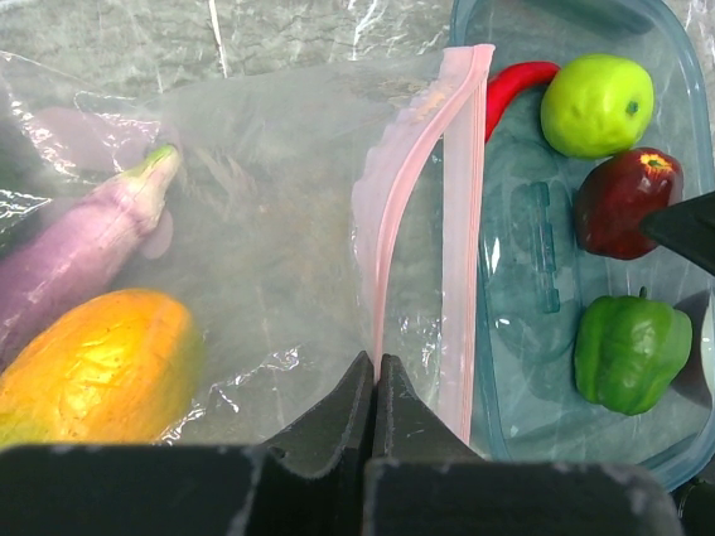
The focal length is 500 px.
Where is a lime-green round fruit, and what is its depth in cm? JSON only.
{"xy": [598, 100], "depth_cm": 34.7}
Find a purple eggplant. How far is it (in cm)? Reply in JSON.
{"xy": [116, 217], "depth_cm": 22.9}
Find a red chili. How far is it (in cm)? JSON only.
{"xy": [517, 78], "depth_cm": 36.0}
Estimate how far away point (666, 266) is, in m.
0.484
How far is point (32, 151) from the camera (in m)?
0.240
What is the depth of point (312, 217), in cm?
30.9
